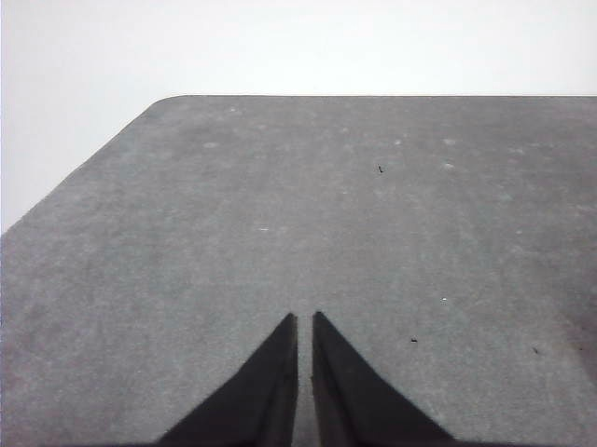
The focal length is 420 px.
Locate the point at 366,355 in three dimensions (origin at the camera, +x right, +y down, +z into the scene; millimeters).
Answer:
(37, 80, 258)

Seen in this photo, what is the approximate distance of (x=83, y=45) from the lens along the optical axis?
0.68 metres

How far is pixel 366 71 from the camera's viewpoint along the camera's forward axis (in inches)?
27.20

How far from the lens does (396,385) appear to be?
24.0 cm

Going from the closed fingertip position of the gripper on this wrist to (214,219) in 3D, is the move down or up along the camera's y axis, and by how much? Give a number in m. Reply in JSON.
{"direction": "up", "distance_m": 0.034}

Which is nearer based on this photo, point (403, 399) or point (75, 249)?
point (403, 399)

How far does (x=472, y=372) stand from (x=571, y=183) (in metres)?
0.29

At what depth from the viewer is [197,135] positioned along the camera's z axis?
572 mm

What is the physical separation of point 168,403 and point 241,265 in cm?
12.3

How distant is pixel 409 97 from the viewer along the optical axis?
70.0cm

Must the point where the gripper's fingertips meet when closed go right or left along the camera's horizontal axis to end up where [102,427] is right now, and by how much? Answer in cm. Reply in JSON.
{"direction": "left", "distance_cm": 10.7}

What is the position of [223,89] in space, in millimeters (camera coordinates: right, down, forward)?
(-138, -227, 715)

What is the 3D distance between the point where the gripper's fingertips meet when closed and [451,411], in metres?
0.15

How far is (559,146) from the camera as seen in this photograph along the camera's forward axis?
1.721ft

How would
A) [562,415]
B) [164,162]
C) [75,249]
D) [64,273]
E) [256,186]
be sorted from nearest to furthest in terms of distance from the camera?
[562,415], [64,273], [75,249], [256,186], [164,162]

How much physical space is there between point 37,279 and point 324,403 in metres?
0.31

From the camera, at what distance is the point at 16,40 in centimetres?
67.3

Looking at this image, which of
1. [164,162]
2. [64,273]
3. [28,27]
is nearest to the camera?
[64,273]

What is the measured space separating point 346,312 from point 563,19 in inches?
24.51

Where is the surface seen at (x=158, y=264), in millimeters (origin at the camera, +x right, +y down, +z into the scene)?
(-117, 32, 338)

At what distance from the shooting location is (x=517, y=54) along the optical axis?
66.9cm

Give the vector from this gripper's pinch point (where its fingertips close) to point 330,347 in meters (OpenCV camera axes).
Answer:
(0.005, -0.001, -0.025)

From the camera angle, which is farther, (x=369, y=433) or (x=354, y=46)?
(x=354, y=46)

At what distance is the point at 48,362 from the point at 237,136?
37.4 centimetres

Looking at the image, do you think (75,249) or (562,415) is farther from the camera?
(75,249)

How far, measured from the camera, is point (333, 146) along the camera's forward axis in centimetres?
53.4

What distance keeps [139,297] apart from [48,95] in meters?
0.59
